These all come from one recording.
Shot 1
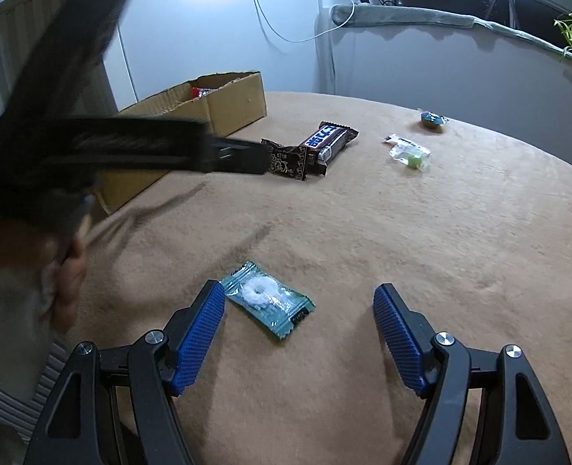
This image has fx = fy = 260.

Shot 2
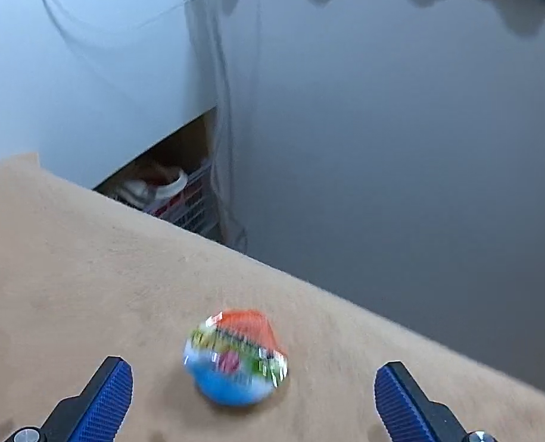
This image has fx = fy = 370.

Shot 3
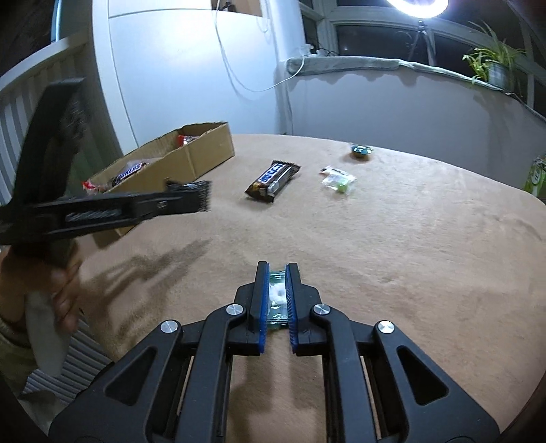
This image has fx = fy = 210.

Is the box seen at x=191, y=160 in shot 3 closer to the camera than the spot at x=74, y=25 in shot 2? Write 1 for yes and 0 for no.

1

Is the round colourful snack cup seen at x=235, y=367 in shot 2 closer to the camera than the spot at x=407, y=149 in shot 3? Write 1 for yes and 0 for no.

1

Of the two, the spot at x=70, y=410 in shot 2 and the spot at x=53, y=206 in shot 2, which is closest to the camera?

the spot at x=70, y=410 in shot 2

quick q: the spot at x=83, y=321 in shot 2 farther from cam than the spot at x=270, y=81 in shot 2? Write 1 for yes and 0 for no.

0

